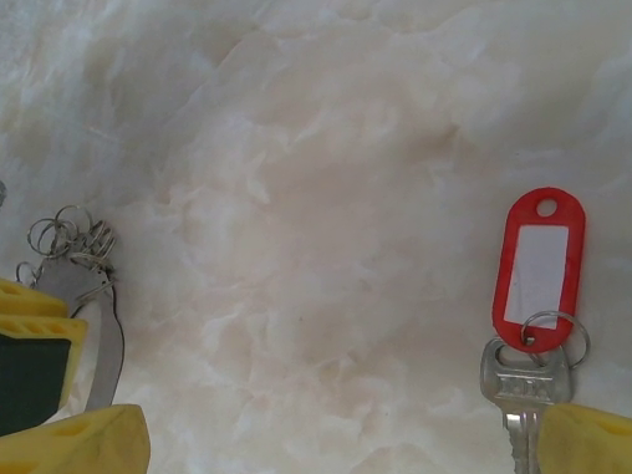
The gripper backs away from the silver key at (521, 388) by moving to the left.
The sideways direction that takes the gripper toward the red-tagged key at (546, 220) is right.
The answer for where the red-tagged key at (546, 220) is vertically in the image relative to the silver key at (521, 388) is up.
